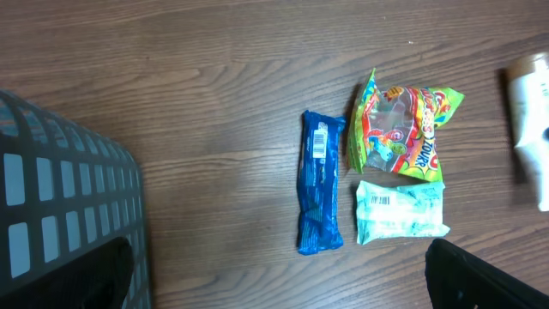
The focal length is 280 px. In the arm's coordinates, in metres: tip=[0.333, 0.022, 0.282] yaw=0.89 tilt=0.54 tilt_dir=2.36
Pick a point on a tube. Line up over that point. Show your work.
Tube: at (531, 112)
Spot straight below the gripper: (261, 197)
Offset right in the image ~ 0.357 m
Offset up in the image ~ 0.118 m
Image right, in the arm's axes = (cos(yaw), sin(yaw)) = (cos(0.89), sin(0.89)) = (0.629, 0.777)
Image up, in the arm's axes = (-sin(yaw), cos(yaw)) = (-0.777, 0.629)
Move = offset right * image right + offset up * image up = 0.357 * (0.629, 0.777) + 0.118 * (-0.777, 0.629) = (0.133, 0.352) m
Target = tip + move = (0.333, 0.022) + (0.133, 0.352) = (0.466, 0.374) m
Distance to move = sqrt(0.133**2 + 0.352**2) = 0.376 m
Lined up before the move (within 0.02 m)? 0.376 >= 0.02, so no
